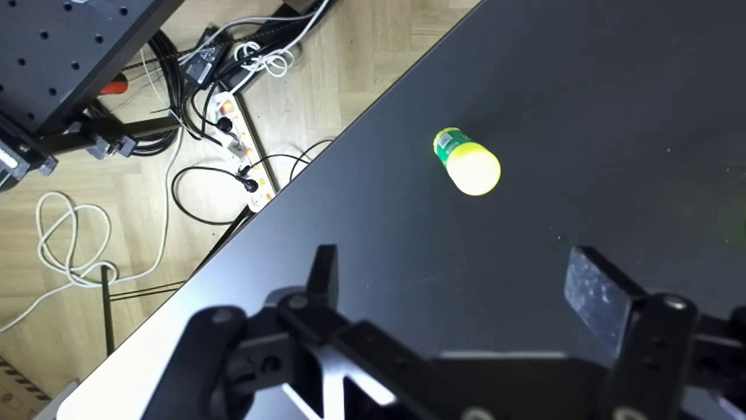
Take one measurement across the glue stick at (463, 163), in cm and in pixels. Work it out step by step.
True size: about 3.0 cm
Endpoints: (451, 179), (479, 143)
Apparent size = sqrt((479 - 451)^2 + (179 - 143)^2) = 46 px
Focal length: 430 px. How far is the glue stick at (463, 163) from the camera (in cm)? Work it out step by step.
Depth = focal length * true size / apparent size = 430 * 3.0 / 46 = 28.0 cm
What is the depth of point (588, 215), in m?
0.406
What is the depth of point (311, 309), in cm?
11.3
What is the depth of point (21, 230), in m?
1.234
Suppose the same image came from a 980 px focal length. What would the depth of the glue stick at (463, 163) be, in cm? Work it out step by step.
Depth = focal length * true size / apparent size = 980 * 3.0 / 46 = 63.9 cm
